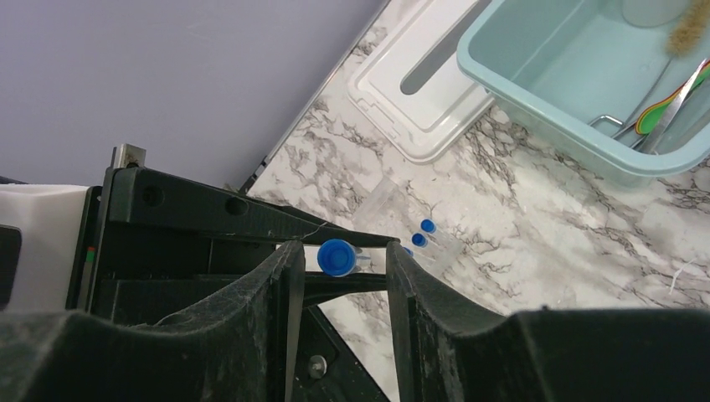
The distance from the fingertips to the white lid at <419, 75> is 0.430 metres.
